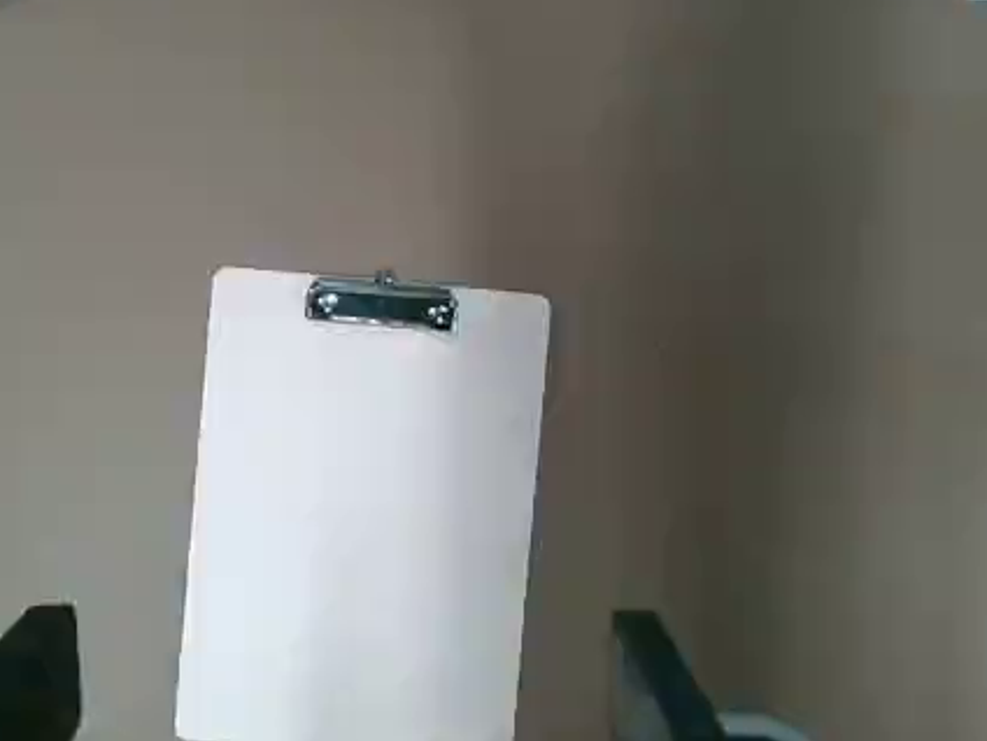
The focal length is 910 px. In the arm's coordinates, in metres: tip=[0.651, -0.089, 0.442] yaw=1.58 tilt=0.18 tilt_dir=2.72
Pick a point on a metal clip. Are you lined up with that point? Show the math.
Metal clip: pixel (389, 304)
Spot straight below the gripper: (345, 431)
Gap right in the image ≈ 0.029 m
Gap up in the image ≈ 0.084 m
Image right, in the arm's axes = (cos(yaw), sin(yaw)) = (cos(1.58), sin(1.58)) = (-0.009, 1.000)
Image up, in the arm's axes = (-sin(yaw), cos(yaw)) = (-1.000, -0.009)
Move = gap right × image right + gap up × image up = 0.029 × (-0.009, 1.000) + 0.084 × (-1.000, -0.009) = (-0.084, 0.028) m
Target = tip + move = (0.651, -0.089) + (-0.084, 0.028) = (0.567, -0.061) m
Distance to move = √((-0.084)² + 0.028²) = 0.089 m
Lined up (within 0.02 m)? 0.089 ≥ 0.02, so no
